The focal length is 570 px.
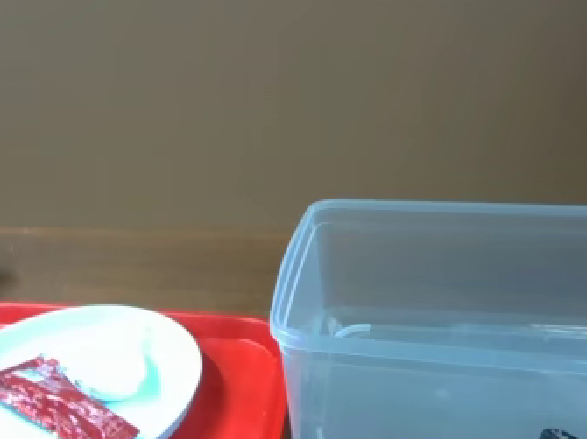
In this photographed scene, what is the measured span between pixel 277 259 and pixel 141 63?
9.63 inches

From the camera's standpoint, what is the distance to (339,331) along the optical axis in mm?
438

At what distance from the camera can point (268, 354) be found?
420mm

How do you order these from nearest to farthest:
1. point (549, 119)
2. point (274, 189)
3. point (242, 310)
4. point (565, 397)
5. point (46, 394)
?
point (565, 397)
point (46, 394)
point (242, 310)
point (549, 119)
point (274, 189)

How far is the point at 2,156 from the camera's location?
2.091 feet

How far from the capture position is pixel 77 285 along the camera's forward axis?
527mm

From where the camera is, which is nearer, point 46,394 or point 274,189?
point 46,394

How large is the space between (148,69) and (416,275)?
1.134 ft

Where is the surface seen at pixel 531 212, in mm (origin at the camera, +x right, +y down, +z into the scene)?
(161, -4, 396)

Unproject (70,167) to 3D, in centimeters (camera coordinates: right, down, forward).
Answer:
(-25.3, -6.0, 63.4)

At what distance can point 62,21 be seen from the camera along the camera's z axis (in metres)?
0.571

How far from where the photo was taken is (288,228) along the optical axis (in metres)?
0.635

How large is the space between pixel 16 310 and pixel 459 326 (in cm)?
36.1

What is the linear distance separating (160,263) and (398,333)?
0.255m

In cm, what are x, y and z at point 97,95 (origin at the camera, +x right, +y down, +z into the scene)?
(-20.9, -13.2, 59.7)

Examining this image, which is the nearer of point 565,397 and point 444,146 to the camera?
point 565,397

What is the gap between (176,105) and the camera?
595 mm

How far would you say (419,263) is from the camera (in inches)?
16.74

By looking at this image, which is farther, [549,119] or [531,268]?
[549,119]

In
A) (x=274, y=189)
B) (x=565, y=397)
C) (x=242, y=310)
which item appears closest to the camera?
(x=565, y=397)

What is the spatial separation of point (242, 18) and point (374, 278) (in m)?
0.288

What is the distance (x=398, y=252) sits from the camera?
0.423m

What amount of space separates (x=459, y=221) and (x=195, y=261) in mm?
275
